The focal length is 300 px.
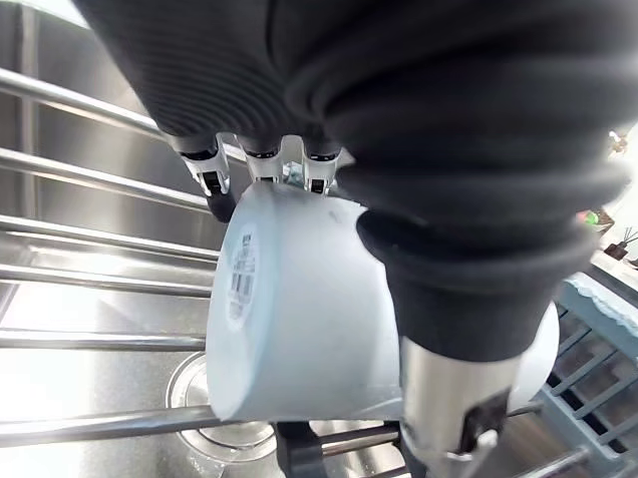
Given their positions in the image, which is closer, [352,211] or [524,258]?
[524,258]

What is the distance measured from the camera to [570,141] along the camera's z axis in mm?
45

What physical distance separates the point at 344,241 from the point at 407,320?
35 millimetres

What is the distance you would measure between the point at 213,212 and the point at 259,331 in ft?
0.299

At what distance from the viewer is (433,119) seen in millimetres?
45

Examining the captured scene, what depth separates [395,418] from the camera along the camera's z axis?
105mm

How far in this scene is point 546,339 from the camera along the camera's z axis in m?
0.133

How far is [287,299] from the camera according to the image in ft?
0.281

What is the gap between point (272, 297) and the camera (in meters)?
0.086

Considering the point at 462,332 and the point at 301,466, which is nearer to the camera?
the point at 462,332

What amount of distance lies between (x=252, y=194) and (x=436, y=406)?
0.089m

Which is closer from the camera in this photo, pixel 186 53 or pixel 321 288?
pixel 186 53

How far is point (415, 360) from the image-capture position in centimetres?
6.7

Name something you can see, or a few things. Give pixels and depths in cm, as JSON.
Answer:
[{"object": "white cup", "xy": [310, 311], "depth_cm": 8.6}]

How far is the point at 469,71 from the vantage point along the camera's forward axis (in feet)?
0.134

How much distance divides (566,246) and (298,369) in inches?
2.80

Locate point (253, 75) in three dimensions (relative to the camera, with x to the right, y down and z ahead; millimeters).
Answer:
(-14, -35, 67)

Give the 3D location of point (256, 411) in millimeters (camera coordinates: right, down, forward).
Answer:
(-19, 53, 92)
